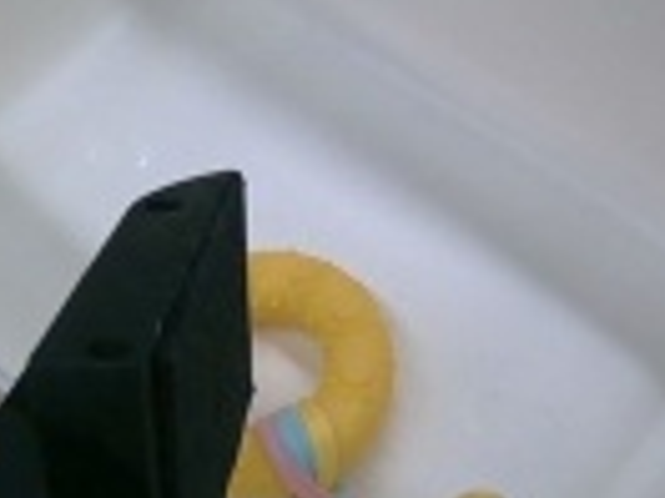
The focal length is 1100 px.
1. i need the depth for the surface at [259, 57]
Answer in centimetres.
Around 35.7 cm.
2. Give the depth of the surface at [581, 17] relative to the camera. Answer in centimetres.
28.5 cm.
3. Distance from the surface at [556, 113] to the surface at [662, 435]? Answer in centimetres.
~9.7 cm
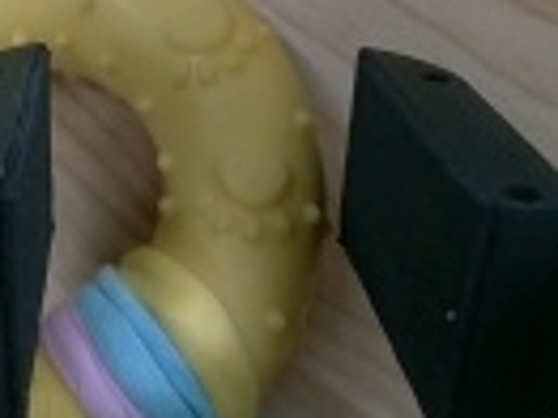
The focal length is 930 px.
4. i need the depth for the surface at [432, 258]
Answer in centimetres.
Around 8.3 cm.
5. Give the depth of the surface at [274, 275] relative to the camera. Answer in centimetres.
9.1 cm.
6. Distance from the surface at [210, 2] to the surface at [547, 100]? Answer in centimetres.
~5.3 cm
